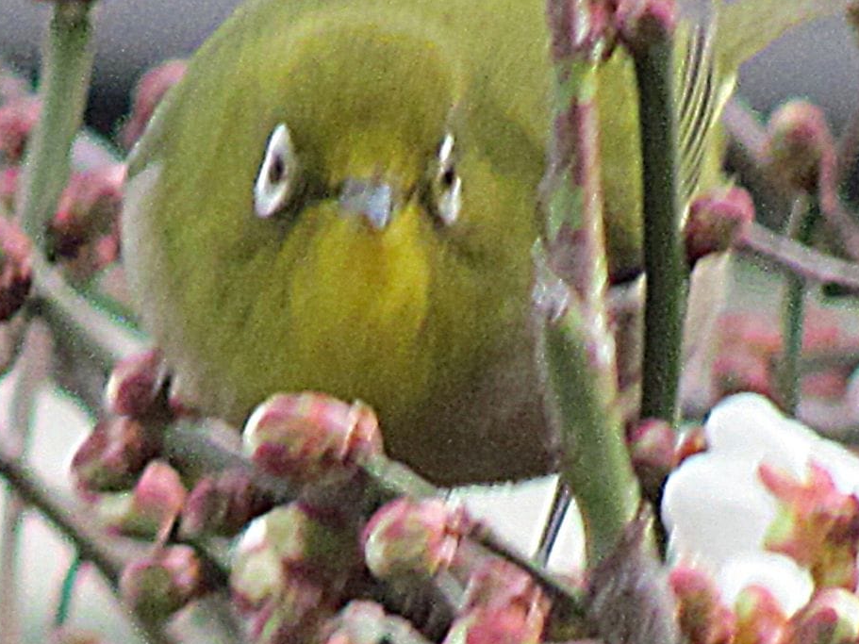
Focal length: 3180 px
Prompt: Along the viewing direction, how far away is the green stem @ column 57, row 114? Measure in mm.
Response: about 254 mm

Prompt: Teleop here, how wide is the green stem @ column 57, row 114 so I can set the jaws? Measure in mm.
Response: about 3 mm

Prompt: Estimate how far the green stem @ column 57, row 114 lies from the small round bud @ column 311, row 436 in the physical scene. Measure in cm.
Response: about 6.7 cm

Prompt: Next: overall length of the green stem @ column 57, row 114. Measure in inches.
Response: about 0.8 in

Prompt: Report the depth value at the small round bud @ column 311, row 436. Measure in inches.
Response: about 7.8 in

